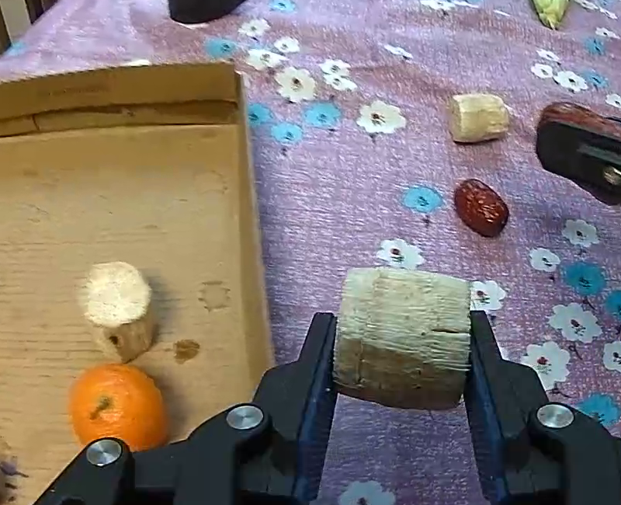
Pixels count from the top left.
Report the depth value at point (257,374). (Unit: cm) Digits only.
18.3
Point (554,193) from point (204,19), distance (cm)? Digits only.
28.1
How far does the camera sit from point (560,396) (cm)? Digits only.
18.2
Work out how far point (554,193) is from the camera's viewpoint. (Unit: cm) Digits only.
24.6
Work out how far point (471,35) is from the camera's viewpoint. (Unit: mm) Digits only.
333
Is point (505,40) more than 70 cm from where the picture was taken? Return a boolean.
false
